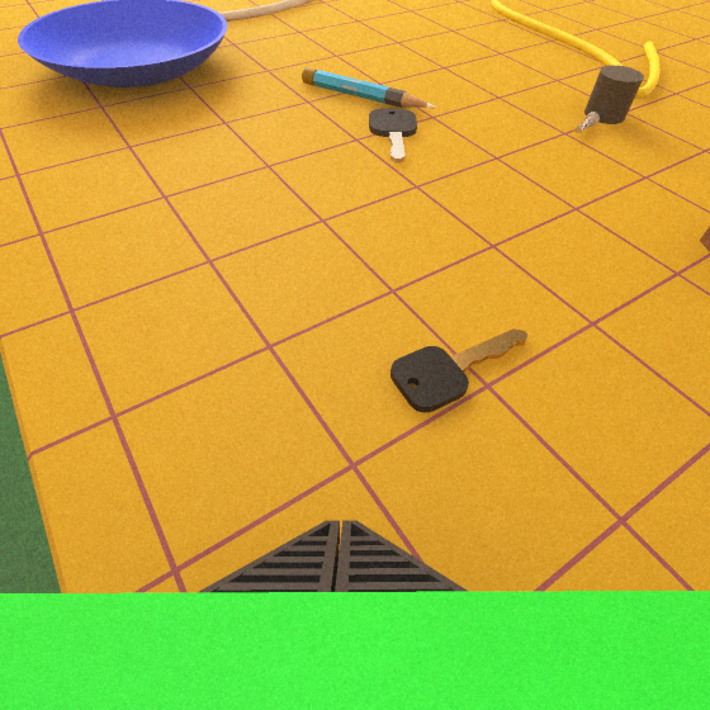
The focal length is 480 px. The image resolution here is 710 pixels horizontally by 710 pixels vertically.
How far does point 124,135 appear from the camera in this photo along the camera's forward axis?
0.269 meters

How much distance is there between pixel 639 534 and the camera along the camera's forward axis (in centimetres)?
13.5

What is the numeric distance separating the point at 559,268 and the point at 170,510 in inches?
7.00

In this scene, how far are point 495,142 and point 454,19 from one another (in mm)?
212

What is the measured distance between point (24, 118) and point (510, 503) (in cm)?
32.9

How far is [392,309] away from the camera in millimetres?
188

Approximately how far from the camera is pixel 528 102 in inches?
12.23

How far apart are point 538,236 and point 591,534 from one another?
137 mm

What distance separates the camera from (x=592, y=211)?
235 millimetres

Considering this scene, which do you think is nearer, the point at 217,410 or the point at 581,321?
the point at 217,410

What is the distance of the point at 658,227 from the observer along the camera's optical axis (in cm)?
22.8

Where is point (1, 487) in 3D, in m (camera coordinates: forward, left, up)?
(1.039, 0.766, -0.288)

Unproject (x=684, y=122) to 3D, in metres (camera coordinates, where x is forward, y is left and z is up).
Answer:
(0.299, -0.205, 0.145)

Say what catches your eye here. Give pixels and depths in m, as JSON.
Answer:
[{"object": "key", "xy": [445, 370], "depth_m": 0.166}, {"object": "bowl", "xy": [124, 41], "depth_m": 0.344}, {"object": "pencil", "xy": [361, 89], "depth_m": 0.301}, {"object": "cylinder", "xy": [614, 93], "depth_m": 0.281}, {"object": "bolt", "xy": [590, 122], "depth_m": 0.284}]

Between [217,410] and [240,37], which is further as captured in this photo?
[240,37]

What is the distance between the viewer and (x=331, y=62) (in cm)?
34.3

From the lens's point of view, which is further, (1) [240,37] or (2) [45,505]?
(1) [240,37]

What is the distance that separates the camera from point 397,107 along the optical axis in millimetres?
301
